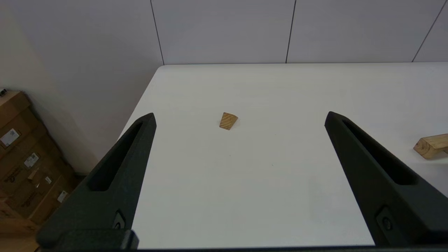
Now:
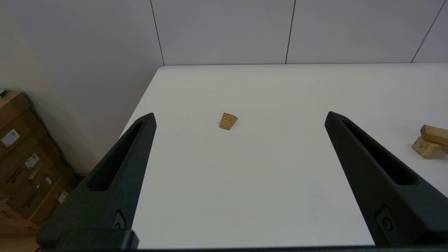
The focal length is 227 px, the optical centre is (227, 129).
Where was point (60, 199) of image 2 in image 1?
[60, 199]
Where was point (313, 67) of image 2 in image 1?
[313, 66]
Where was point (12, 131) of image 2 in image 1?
[12, 130]
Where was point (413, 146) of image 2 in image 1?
[415, 147]
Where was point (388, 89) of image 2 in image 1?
[389, 89]
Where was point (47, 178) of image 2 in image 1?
[46, 178]
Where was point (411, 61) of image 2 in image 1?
[412, 61]
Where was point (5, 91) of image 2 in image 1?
[4, 90]
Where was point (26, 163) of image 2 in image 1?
[25, 162]
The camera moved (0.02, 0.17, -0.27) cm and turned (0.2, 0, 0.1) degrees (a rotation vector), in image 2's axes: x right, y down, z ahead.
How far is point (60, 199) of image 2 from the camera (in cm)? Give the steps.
Match in image 1: (60, 199)
Lens distortion: small
Corrected for the turn = (60, 199) rotated by (-0.2, 0, -0.1) degrees = (60, 200)
Shift in y = 200 − 199 = 1 px, too small to triangulate
Estimated depth ≈ 113.2 cm
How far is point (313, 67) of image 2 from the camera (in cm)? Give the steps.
Match in image 1: (313, 66)
Lens distortion: small
Corrected for the turn = (313, 66) rotated by (-0.2, 0, -0.1) degrees = (313, 67)
Shift in x = 313 − 313 = 0 px, too small to triangulate
Estimated depth ≈ 71.6 cm
